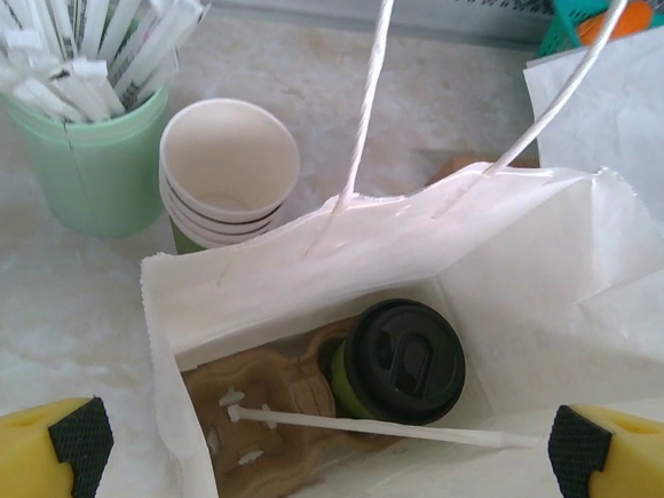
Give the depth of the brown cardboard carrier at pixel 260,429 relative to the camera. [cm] Around 36.2 centimeters
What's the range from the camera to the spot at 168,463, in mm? Around 339 millimeters
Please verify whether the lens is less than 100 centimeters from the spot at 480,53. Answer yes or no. Yes
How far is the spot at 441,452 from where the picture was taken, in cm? Around 29.5 centimeters
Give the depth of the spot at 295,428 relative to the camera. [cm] Around 34.8 centimeters
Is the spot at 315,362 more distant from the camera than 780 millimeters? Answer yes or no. No
